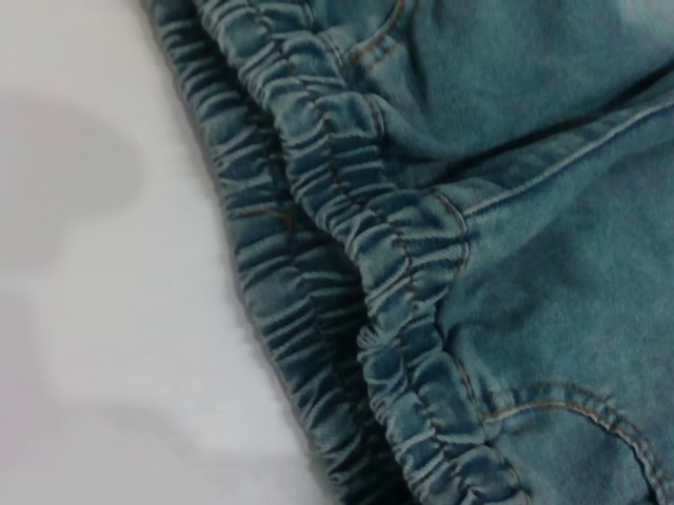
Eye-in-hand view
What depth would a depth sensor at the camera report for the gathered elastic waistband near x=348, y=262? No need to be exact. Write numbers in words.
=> Twenty-one centimetres.
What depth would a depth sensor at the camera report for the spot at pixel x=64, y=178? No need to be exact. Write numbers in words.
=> Nineteen centimetres.
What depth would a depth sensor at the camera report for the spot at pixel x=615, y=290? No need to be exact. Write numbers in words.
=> Twenty-eight centimetres.
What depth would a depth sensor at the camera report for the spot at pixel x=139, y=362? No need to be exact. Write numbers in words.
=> Eighteen centimetres.
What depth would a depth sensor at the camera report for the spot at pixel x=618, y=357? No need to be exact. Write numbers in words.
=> Twenty-seven centimetres.
